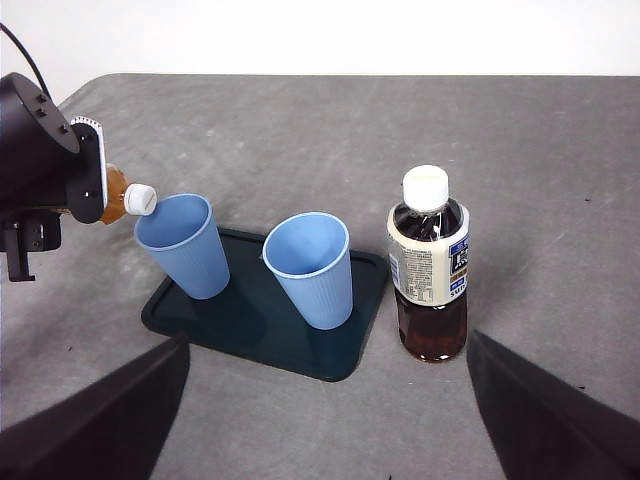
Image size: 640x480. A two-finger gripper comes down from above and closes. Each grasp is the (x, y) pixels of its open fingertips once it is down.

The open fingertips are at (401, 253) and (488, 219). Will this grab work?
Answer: No

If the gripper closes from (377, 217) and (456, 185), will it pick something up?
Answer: Yes

